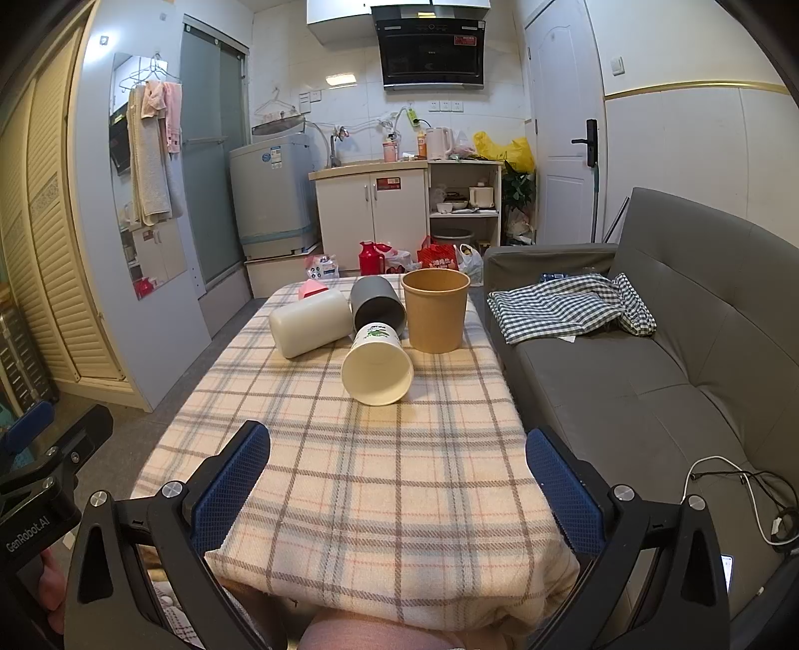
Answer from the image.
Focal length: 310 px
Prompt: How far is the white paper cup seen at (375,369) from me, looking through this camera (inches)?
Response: 12.1in

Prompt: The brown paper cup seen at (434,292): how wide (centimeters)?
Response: 7.3cm

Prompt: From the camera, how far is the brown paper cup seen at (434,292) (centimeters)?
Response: 34.8cm

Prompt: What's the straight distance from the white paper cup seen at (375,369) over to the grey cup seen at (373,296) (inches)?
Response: 4.8in

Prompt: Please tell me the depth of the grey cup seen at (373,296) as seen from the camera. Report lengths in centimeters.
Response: 39.5cm

